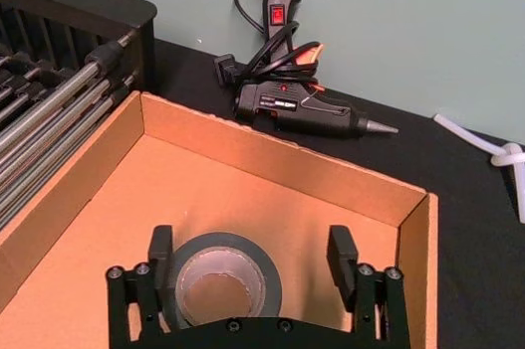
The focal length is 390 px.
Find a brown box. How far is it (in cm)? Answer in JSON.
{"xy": [162, 163], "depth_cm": 27.5}
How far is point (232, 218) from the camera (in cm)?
24.8
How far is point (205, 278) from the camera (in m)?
0.219
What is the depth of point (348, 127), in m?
0.296
